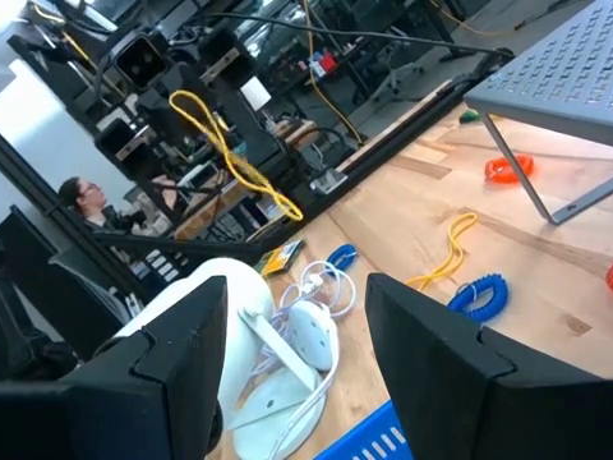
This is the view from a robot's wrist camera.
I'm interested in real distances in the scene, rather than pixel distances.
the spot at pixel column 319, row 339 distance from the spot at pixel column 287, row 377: 8.2cm
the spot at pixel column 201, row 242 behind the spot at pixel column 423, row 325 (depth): 69.1cm
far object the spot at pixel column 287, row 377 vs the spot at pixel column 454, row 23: The spot at pixel column 454, row 23
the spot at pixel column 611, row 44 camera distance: 25.2cm
